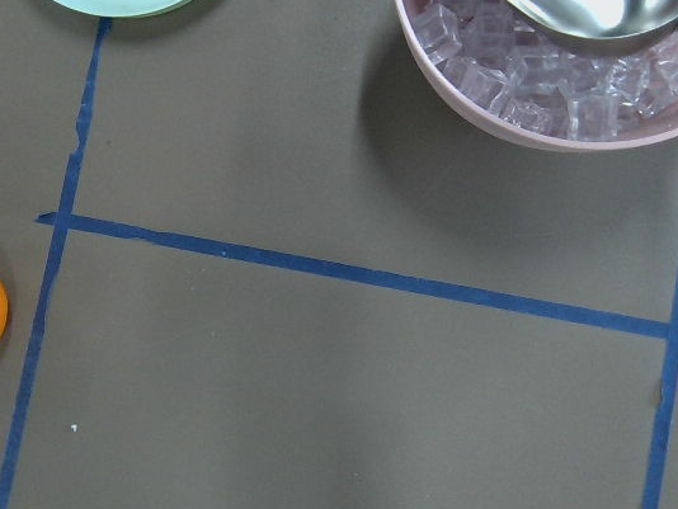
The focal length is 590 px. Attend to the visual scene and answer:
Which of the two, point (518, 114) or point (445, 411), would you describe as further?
point (445, 411)

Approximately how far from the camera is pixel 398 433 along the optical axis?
1.226 feet

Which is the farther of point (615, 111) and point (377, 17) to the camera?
point (377, 17)

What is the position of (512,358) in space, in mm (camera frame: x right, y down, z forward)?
(108, 65, 374)

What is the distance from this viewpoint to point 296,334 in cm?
37.9

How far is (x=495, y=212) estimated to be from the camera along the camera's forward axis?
1.243ft

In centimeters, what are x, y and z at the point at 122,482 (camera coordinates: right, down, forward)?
(-14.0, 14.8, 37.8)

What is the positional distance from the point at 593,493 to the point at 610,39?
264 millimetres

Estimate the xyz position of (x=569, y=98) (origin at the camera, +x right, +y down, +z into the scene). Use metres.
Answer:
(0.127, -0.086, 0.327)

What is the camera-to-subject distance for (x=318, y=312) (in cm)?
37.9

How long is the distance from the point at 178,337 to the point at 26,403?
0.366 feet

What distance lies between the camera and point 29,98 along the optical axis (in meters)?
0.39

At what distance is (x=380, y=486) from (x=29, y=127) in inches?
13.12

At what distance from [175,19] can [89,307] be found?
20.3cm

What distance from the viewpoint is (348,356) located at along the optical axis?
37.7cm

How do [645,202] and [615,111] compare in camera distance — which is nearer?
[615,111]

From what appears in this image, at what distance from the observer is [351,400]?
0.38m

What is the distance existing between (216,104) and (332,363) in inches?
7.39

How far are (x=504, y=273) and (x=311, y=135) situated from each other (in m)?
0.15

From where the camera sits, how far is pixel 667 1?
0.28 metres

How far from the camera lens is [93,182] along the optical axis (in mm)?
389
